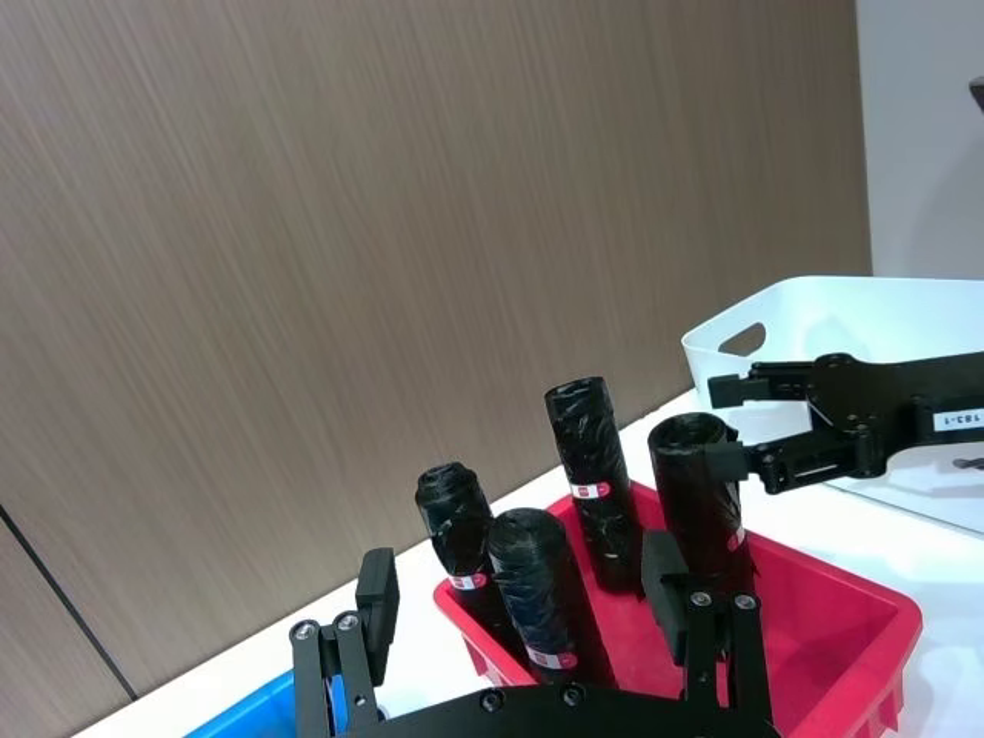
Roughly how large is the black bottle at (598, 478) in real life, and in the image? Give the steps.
Physical span ≈ 16.0 cm
Opposite edges: (572, 381), (628, 590)
Span in the image = √((628 − 572)² + (590 − 381)²) = 216 px
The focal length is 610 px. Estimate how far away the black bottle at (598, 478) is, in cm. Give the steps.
Distance = focal length × physical span ÷ span in the image = 610 × 16.0 ÷ 216 = 45.2 cm
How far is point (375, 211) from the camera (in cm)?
53.0
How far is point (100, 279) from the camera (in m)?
0.448
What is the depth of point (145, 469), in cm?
48.0
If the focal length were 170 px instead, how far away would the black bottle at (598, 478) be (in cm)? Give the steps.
Distance = focal length × physical span ÷ span in the image = 170 × 16.0 ÷ 216 = 12.6 cm
